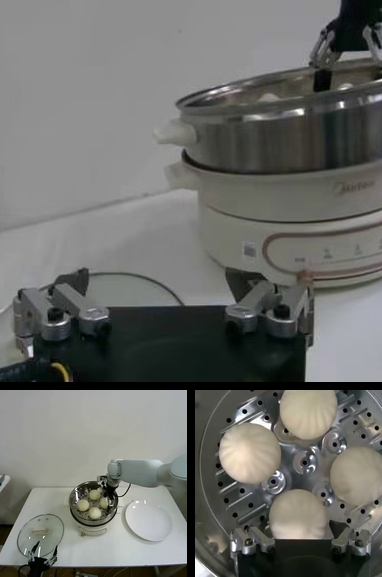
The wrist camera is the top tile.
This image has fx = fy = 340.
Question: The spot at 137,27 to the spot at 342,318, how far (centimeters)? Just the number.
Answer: 59.6

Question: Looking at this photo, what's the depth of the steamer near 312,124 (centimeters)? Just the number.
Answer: 32.8

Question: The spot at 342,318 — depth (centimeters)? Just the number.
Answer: 36.8

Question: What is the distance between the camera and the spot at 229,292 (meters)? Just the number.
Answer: 0.426

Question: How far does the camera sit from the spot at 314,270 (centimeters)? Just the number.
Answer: 38.3

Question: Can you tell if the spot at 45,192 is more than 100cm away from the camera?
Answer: no

